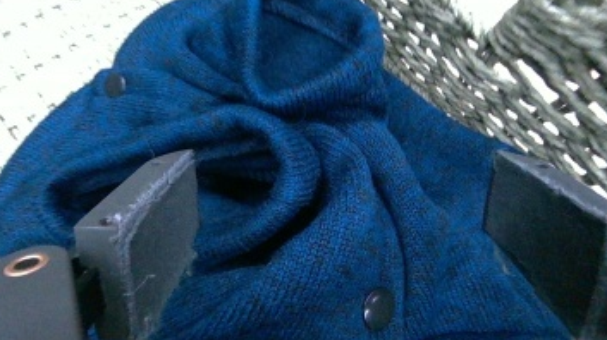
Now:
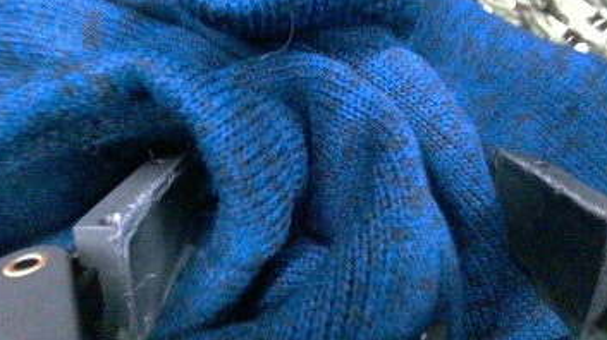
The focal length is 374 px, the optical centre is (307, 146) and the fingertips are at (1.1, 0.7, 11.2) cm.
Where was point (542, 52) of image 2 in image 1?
[476, 140]
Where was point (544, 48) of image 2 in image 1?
[477, 138]
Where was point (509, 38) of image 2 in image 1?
[456, 131]
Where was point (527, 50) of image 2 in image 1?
[466, 138]
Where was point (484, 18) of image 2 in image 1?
[439, 117]
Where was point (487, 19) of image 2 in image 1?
[442, 118]
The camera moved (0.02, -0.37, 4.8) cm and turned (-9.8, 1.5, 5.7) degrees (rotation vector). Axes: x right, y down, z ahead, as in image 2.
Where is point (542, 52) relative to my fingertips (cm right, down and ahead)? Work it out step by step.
Same point in image 1: (476, 140)
Lens distortion: small
Without the rotation = (476, 140) rotated by (9.8, -1.5, -5.7) degrees = (463, 59)
Shift in x = 463 - 542 = -79 px
Pixels from centre = 463 - 307 = 156 px
Depth = (focal length * move right - pixels from centre * move ahead) / shift = (374 * 0.02 - 156 * 4.8) / (-79) = (7.48 - 748.8) / (-79) = -741.32 / (-79) = 9.4 cm
Right of the camera = (x - centre x) * depth / focal length = (542 - 307) * 9.4 / 374 = 5.9 cm
Down from the camera = (y - centre y) * depth / focal length = (52 - 146) * 9.4 / 374 = -2.4 cm
Offset = (right, down, depth) - fingertips = (5.9, -2.4, 9.4) - (1.1, 0.7, 11.2) = (4.8, -3.1, -1.8) cm
Between the fingers? no
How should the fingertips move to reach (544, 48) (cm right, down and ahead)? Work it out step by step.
Same point in image 1: (477, 138)
Lens distortion: small
Without the rotation = (477, 138) rotated by (9.8, -1.5, -5.7) degrees = (464, 57)
Shift in x = 464 - 544 = -80 px
Pixels from centre = 464 - 307 = 157 px
Depth = (focal length * move right - pixels from centre * move ahead) / shift = (374 * 0.02 - 157 * 4.8) / (-80) = (7.48 - 753.6) / (-80) = -746.12 / (-80) = 9.3 cm
Right of the camera = (x - centre x) * depth / focal length = (544 - 307) * 9.3 / 374 = 5.9 cm
Down from the camera = (y - centre y) * depth / focal length = (48 - 146) * 9.3 / 374 = -2.4 cm
Offset = (right, down, depth) - fingertips = (5.9, -2.4, 9.3) - (1.1, 0.7, 11.2) = (4.8, -3.1, -1.9) cm
Between the fingers? no
